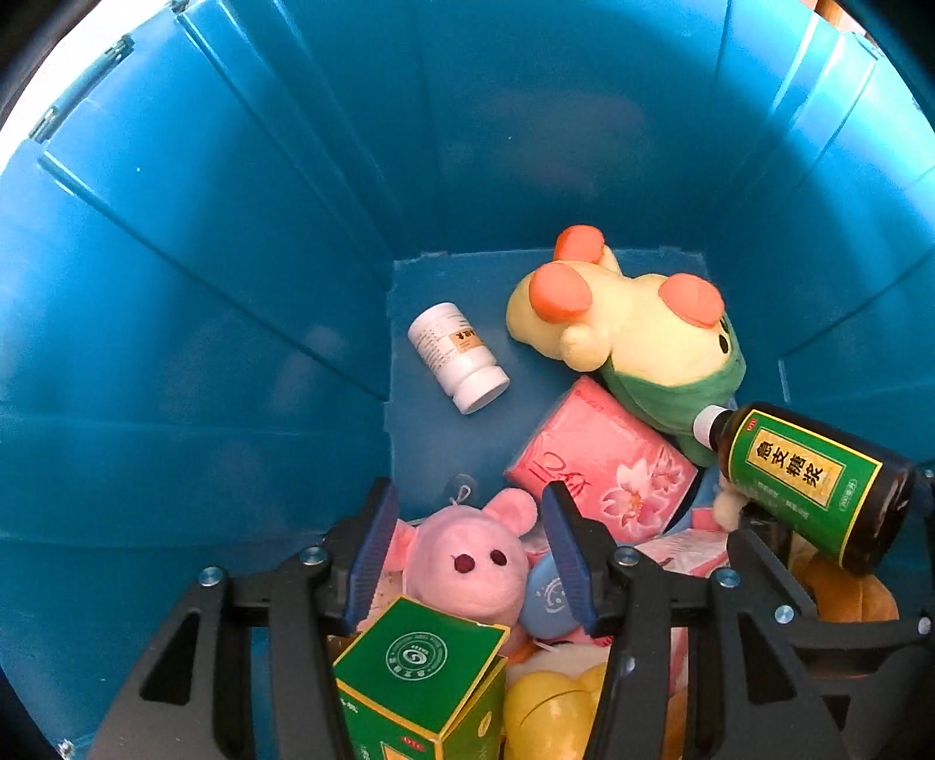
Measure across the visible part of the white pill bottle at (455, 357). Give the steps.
Real span ≈ 4.0 cm
Endpoints: (433, 373), (481, 339)
Span in pixels = √((481 - 433)² + (373 - 339)²) = 59 px
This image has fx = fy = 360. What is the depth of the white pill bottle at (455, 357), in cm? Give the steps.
Depth = focal length · real span / span in pixels = 360 · 4.0 / 59 = 24.4 cm
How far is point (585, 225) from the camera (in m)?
0.249
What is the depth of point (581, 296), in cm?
18.7
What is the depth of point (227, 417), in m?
0.118
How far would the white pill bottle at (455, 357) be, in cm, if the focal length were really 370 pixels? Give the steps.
Depth = focal length · real span / span in pixels = 370 · 4.0 / 59 = 25.1 cm
